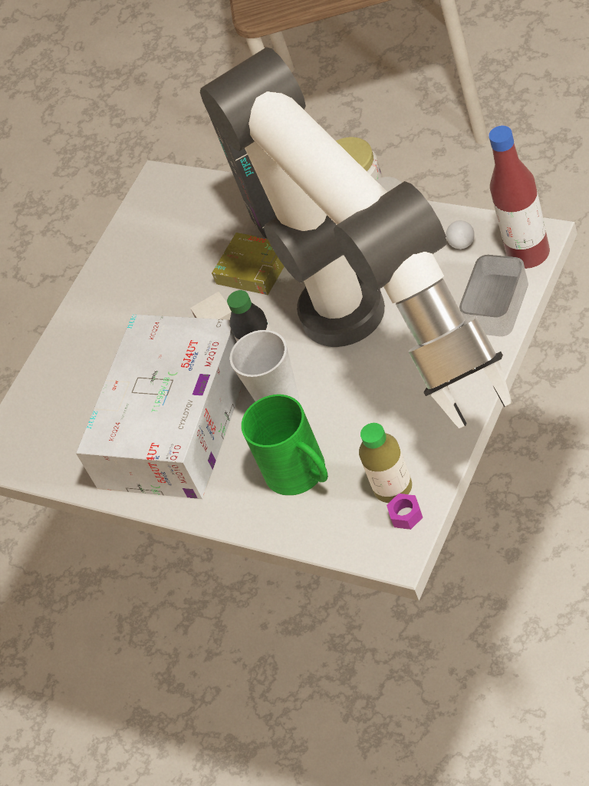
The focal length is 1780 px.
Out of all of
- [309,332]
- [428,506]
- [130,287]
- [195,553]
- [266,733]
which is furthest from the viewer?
[195,553]

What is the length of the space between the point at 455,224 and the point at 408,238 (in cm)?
45.0

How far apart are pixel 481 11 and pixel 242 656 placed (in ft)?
5.394

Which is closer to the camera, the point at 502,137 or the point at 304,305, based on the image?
the point at 502,137

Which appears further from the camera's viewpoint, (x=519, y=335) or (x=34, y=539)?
(x=34, y=539)

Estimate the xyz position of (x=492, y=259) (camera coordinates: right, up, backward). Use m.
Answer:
(0.270, 0.182, -2.428)

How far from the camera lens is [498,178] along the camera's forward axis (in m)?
2.335

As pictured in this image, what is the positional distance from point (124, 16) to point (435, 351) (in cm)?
244.1

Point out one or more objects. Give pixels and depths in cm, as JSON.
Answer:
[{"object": "box", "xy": [248, 265], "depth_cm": 255.3}]

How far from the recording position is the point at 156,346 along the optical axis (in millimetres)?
2422

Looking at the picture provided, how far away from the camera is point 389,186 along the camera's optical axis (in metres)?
2.421

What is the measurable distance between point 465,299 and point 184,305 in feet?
1.401

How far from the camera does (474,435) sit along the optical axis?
7.552 ft

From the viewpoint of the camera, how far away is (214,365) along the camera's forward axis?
2.373 m

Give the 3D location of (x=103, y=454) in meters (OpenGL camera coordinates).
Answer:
(-0.250, -0.081, -2.330)

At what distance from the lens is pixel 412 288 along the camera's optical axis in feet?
6.748

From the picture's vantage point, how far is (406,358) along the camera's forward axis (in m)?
2.409

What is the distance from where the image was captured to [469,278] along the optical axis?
2411 mm
